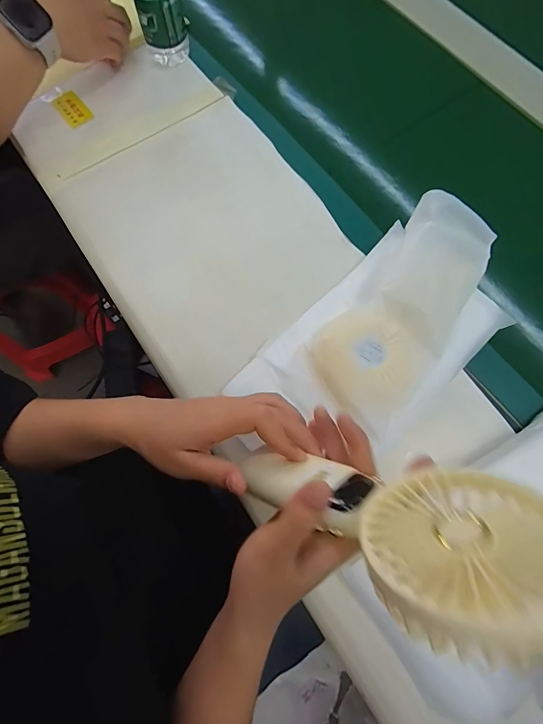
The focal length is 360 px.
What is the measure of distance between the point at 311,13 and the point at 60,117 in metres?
0.650

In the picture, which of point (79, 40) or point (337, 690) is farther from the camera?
point (337, 690)

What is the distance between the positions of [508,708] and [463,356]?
0.289 m

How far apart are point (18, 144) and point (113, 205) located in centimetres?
15.3

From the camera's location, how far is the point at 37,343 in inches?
39.44

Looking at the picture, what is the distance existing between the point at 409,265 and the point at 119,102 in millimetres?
477

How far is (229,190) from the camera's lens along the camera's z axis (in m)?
0.473

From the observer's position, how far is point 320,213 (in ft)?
1.505

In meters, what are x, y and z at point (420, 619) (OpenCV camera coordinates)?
(0.057, 0.098, 0.139)

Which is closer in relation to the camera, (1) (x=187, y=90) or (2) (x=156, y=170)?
(2) (x=156, y=170)

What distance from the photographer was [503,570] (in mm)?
144

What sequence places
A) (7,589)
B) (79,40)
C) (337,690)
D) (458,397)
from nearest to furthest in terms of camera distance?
(7,589) → (458,397) → (79,40) → (337,690)

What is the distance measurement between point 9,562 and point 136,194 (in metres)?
0.418

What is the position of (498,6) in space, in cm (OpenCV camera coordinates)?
(42.0, -65.6, 67.2)

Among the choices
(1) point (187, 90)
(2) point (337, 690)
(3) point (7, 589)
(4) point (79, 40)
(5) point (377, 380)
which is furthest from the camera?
(2) point (337, 690)

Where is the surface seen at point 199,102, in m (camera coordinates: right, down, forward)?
(-0.099, -0.358, 0.501)

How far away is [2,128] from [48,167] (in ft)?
0.185

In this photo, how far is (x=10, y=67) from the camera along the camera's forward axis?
402 millimetres

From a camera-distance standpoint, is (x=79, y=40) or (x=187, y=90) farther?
(x=187, y=90)

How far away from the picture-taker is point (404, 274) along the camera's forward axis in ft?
1.127

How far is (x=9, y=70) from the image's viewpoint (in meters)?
0.403

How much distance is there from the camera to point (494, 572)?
0.474 ft

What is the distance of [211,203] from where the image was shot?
47.8 cm
